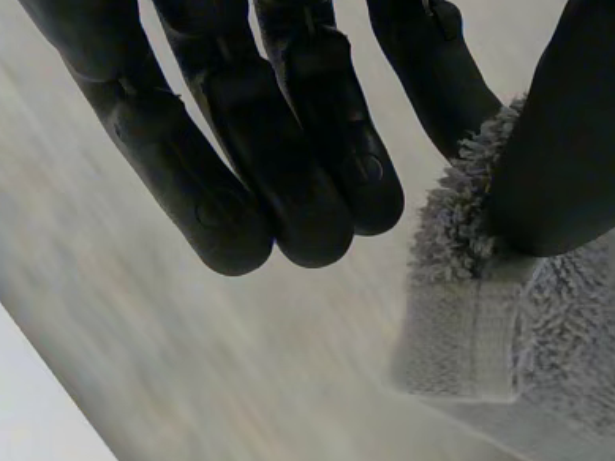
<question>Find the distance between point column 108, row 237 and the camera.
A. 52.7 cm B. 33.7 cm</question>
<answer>A.</answer>
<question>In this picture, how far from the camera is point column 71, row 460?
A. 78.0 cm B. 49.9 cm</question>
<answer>B.</answer>
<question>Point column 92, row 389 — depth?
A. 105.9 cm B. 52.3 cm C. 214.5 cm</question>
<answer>B.</answer>
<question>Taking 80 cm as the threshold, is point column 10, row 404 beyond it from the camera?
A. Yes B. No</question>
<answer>B.</answer>
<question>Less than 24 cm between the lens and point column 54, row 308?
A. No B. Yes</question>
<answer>A.</answer>
